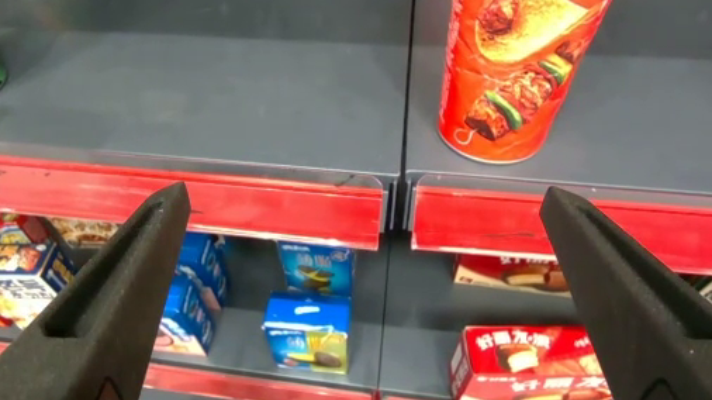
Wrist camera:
- Does the width of the dark blue cracker box at [307, 317] exceed 12 cm? Return a boolean.
- False
- How far into the scene is the dark blue cracker box at [307, 317], counting from the camera?
- 49.8 cm.
